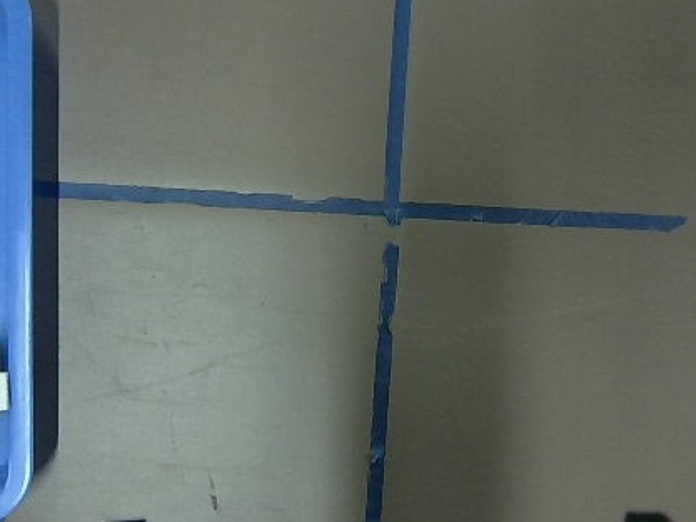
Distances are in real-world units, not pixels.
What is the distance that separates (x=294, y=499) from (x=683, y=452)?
0.831 feet

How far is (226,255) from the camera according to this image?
48.1 centimetres

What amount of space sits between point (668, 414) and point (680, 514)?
0.068 meters

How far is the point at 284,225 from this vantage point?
18.97 inches

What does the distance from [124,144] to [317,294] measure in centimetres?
15.2

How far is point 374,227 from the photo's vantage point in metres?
0.485

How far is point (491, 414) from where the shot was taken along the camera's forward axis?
500mm

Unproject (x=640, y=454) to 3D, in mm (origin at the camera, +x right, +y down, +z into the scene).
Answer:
(188, 125, 508)

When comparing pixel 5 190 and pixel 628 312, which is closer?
pixel 5 190

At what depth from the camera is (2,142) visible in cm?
46.5

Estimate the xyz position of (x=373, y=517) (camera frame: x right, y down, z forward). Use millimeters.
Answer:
(16, 166, 502)

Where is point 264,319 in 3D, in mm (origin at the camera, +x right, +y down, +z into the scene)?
(-53, 37, 487)

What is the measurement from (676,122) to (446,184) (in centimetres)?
14.9

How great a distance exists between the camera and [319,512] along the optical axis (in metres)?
0.500

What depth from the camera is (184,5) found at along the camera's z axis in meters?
0.466

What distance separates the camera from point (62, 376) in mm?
482

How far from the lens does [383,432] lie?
49.8 cm

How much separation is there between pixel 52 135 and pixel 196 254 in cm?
11.3

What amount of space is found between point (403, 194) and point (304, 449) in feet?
0.572
